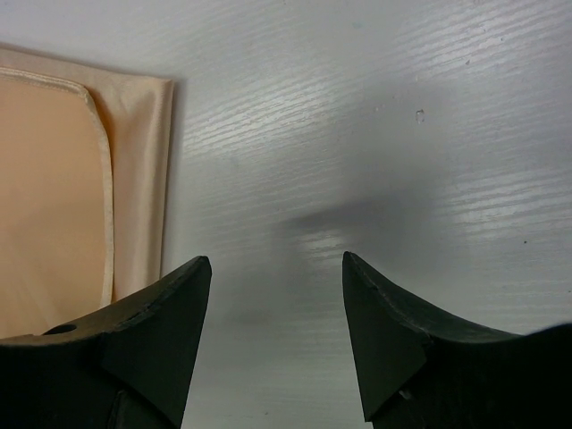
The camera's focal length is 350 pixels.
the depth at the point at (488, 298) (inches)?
about 6.4 in
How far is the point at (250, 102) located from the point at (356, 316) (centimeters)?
about 11.0 cm
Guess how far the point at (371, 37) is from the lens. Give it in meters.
about 0.145 m
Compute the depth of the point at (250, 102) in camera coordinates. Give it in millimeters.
about 169 mm
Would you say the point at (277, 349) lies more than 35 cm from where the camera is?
no
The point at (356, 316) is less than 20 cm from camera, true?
yes
